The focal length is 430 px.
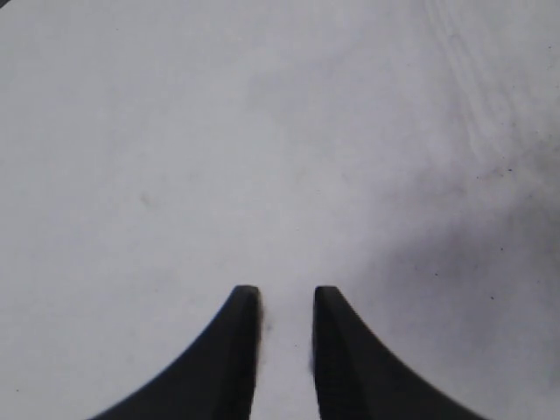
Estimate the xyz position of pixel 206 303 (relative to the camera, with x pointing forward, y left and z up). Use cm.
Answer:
(26.8, 4.6, -7.0)

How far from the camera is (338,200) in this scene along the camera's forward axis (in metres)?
0.245

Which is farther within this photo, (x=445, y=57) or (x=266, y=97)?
(x=266, y=97)

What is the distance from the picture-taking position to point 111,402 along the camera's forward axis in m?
0.286

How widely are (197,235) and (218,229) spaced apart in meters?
0.016

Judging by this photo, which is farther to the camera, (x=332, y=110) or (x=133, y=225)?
(x=133, y=225)

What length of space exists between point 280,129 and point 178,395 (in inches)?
8.38

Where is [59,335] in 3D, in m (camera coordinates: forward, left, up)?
(0.312, 0.158, -0.103)

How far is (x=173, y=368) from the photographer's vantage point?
7.5 centimetres

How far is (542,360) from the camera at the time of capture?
0.195 meters

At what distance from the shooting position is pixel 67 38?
35.9cm

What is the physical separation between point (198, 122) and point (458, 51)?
6.49 inches

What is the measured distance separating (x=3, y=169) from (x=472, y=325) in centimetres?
36.9

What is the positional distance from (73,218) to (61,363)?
10.3 cm

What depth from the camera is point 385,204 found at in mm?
233

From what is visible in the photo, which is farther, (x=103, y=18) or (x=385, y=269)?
(x=103, y=18)

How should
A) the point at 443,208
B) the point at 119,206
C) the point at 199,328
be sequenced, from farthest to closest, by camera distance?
the point at 119,206
the point at 199,328
the point at 443,208

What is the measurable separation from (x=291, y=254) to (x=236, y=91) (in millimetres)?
113

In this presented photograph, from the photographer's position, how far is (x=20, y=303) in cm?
33.3

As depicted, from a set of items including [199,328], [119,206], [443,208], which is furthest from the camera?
[119,206]

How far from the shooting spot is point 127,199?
0.307 m

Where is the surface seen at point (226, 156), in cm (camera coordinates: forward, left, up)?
(27.9, 3.5, 2.3)

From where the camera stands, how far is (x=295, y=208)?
25.4 cm
